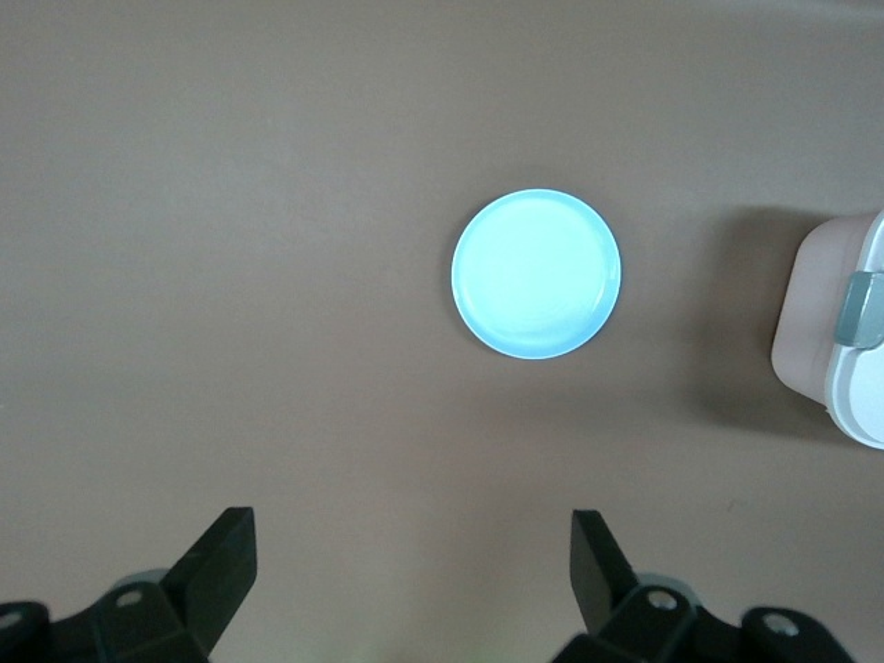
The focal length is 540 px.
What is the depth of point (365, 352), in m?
0.62
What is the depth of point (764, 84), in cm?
57.2
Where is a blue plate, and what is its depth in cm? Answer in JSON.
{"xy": [535, 268], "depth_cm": 60.1}
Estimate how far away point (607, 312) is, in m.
0.59
